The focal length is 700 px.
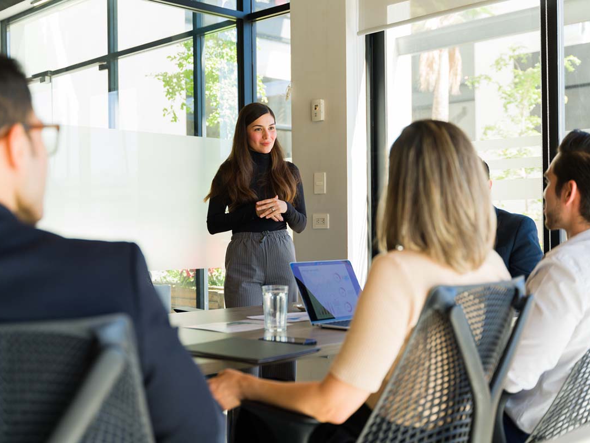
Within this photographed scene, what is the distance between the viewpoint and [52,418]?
2.46 ft

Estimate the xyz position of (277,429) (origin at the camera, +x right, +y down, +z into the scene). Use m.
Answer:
(-0.03, 0.39, 1.31)

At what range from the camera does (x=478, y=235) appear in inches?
53.6

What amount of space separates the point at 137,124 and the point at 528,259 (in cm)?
256

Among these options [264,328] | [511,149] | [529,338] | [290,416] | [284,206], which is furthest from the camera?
[511,149]

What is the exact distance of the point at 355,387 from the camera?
1.24 meters

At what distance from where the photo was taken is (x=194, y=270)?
4.75 metres

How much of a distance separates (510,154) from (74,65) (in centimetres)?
258

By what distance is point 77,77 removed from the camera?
4.09 metres

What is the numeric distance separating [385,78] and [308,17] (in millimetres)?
651

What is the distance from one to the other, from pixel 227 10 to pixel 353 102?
1.27 metres

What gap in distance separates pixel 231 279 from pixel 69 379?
8.60 ft

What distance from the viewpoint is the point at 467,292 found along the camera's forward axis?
47.7 inches

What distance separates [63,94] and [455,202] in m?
3.24

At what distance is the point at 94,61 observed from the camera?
4.20 metres

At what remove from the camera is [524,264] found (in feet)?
10.0

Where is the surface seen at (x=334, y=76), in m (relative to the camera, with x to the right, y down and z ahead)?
(0.25, -0.94, 4.52)

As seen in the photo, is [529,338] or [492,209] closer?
[492,209]

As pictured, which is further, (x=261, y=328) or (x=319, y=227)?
(x=319, y=227)

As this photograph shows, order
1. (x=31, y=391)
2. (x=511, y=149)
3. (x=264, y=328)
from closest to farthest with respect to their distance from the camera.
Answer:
1. (x=31, y=391)
2. (x=264, y=328)
3. (x=511, y=149)

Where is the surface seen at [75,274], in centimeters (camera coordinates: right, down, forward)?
(-27, 6, 85)

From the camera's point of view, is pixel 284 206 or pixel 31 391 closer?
pixel 31 391

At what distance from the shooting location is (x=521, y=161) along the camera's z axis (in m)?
3.98
